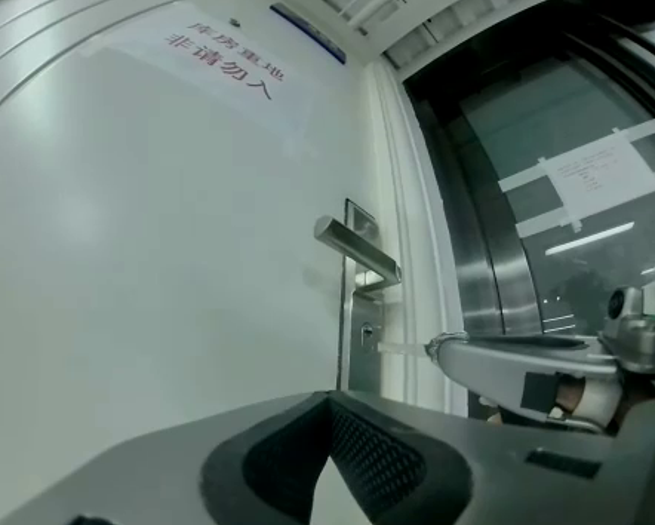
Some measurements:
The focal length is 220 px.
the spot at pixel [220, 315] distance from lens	7 in
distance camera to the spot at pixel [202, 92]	9 in
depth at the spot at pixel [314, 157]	13 in
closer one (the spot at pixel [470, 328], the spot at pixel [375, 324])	The spot at pixel [375, 324]
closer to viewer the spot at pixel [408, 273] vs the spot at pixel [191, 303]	The spot at pixel [191, 303]
